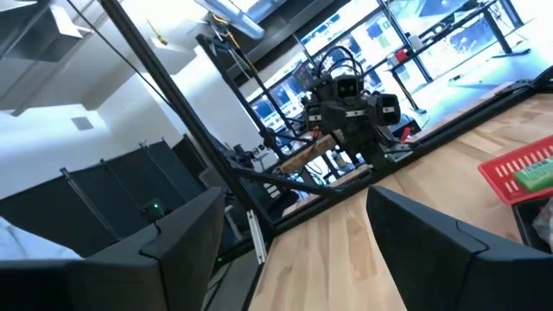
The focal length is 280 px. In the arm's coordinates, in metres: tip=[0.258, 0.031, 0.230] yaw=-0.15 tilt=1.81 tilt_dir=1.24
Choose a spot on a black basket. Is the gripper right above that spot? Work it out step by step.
Black basket: pixel (527, 210)
Going straight down, the gripper lands: below the picture
Offset right in the picture ≈ 0.177 m
Offset up in the picture ≈ 0.185 m
Picture right, in the arm's axes = (cos(yaw), sin(yaw)) = (cos(-0.15), sin(-0.15)) = (0.989, -0.149)
Picture up, in the arm's axes = (-sin(yaw), cos(yaw)) = (0.149, 0.989)
Move = offset right * picture right + offset up * picture up = 0.177 * (0.989, -0.149) + 0.185 * (0.149, 0.989) = (0.203, 0.157) m
New position = tip + move = (0.258, 0.031) + (0.203, 0.157) = (0.461, 0.188) m
Length of the move = sqrt(0.203^2 + 0.157^2) = 0.257 m
Lined up (within 0.02 m)? 0.257 >= 0.02, so no
